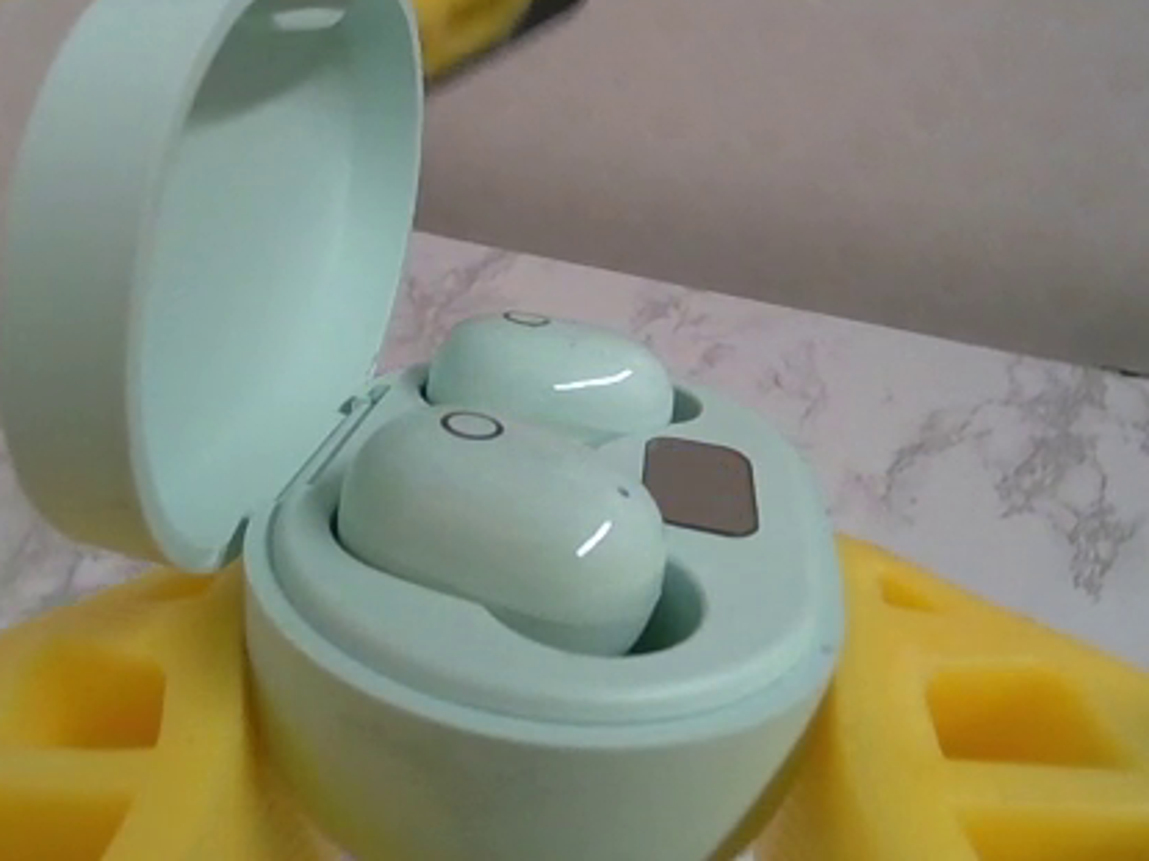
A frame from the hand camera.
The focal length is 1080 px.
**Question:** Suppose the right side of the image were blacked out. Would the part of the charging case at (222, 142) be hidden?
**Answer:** no

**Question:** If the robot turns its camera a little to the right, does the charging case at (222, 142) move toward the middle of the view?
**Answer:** no

